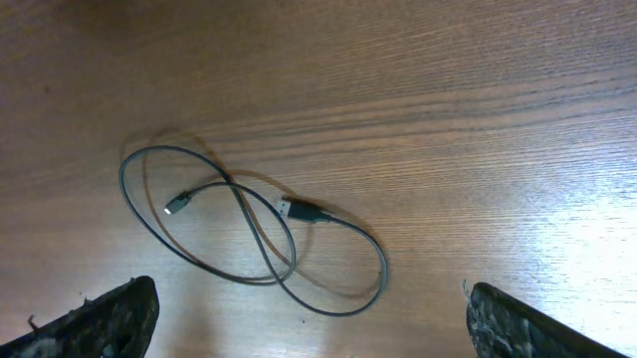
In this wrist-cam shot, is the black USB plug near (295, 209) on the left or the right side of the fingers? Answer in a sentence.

Aligning the TCP with the black USB plug near (295, 209) requires a shift to the left.

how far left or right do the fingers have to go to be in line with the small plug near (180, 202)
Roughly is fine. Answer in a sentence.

In the left-right direction, the small plug near (180, 202) is displaced from the claw by 14 cm to the left.

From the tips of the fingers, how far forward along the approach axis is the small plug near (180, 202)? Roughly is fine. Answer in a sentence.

Looking down the gripper's axis, the fingertips are behind the small plug near (180, 202) by 21 cm.

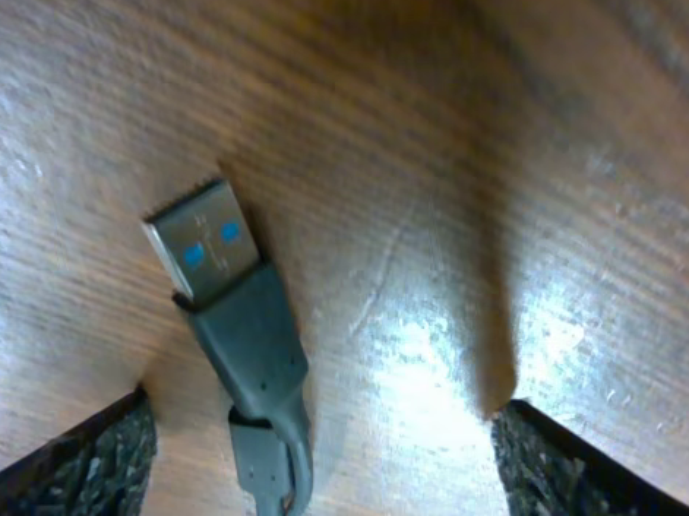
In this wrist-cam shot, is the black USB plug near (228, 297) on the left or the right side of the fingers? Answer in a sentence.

Aligning the TCP with the black USB plug near (228, 297) requires a shift to the left.

